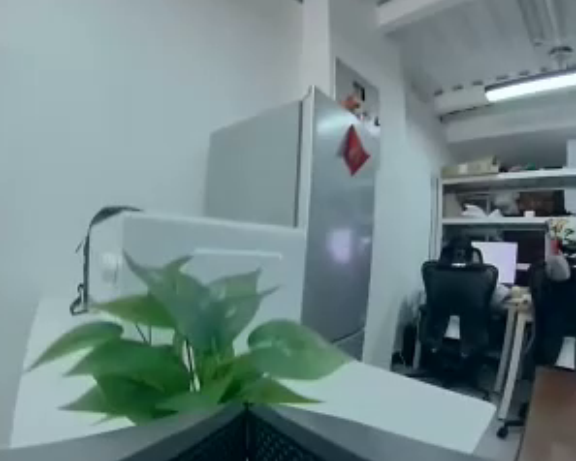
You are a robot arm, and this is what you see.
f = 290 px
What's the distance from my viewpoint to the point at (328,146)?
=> Its depth is about 0.99m.
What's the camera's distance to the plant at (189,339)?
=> Close to 0.17m.
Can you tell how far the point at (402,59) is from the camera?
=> About 2.65m from the camera.
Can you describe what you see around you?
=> I'm in an indoor workspace with white walls, and a leafy green potted-type plant is close in front of me by a white surface. Behind it are a white boxy appliance and a tall silver refrigerator. To the right there are black office chairs, a desk with a lit screen, and shelves holding various items.
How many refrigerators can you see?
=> I can see one refrigerator.
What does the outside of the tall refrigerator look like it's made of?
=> It looks like it's made of shiny, silvery metal.
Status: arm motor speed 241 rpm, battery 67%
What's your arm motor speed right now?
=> It's 241 rpm.
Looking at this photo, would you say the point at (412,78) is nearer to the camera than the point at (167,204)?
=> No.
